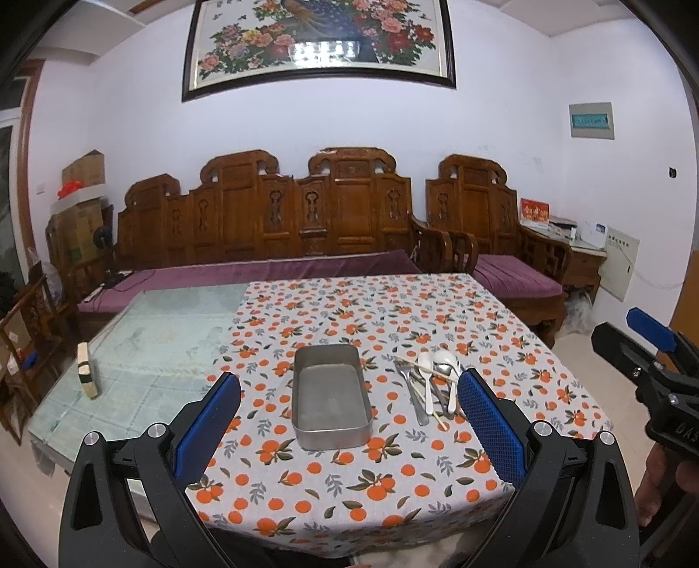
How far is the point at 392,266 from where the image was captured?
1372 mm

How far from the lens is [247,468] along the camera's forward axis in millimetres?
323

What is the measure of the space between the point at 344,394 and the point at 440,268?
79.9cm

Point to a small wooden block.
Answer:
[88,372]

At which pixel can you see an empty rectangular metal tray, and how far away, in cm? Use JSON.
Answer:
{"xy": [330, 394], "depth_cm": 46.9}

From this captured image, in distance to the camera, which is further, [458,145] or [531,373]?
[458,145]

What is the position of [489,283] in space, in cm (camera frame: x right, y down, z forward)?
(64.3, -6.2, 111.0)

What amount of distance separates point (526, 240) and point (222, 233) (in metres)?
1.950

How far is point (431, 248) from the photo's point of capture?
1.207 meters

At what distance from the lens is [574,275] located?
1.182 m

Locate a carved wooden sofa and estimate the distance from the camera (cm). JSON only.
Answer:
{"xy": [271, 227], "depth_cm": 151.1}

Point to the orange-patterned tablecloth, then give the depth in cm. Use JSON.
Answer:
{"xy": [376, 315], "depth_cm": 73.1}

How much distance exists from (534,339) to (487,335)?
0.483 ft

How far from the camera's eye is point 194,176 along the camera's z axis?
1.416 metres

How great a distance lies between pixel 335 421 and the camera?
41.4cm

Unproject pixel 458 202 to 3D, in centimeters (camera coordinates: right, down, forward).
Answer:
(69.4, -60.6, 153.5)

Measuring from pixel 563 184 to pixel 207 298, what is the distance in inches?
97.92

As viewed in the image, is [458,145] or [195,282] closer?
[195,282]

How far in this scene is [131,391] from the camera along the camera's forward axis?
0.432 meters

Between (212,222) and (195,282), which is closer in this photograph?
(195,282)

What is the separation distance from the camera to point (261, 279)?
4.136ft
